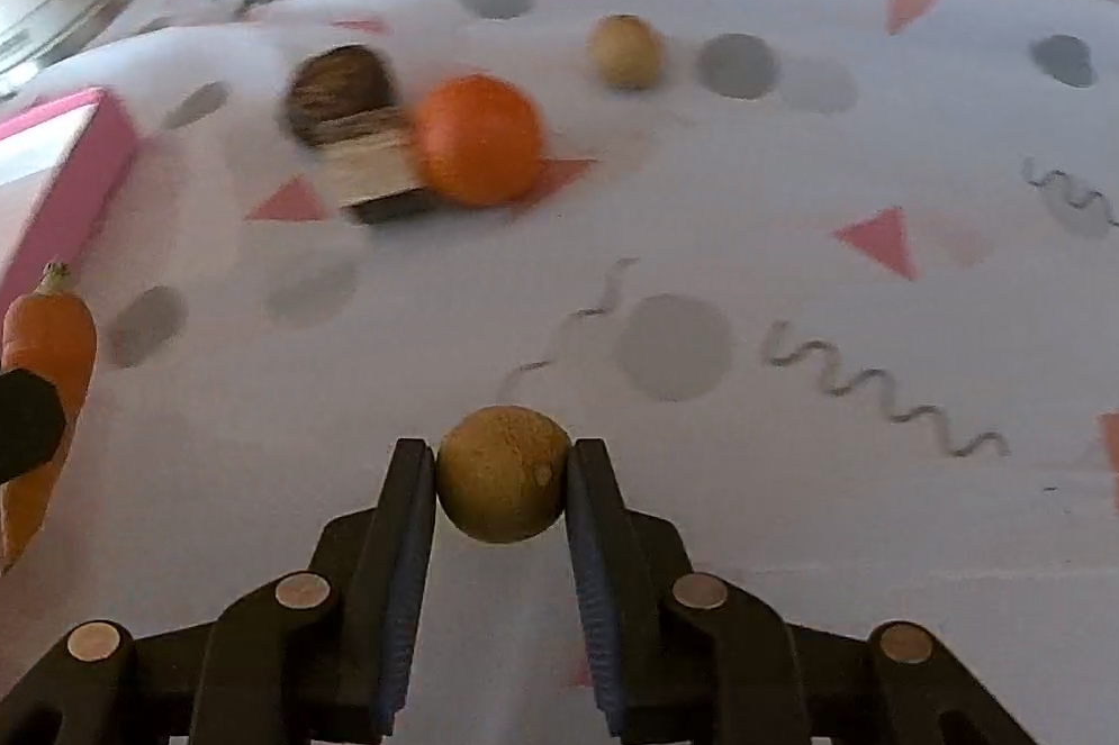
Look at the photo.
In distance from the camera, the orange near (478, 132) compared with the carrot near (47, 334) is farther.
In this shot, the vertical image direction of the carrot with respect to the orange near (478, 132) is down.
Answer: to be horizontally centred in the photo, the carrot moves right.
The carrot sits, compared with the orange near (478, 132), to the left in the photo.
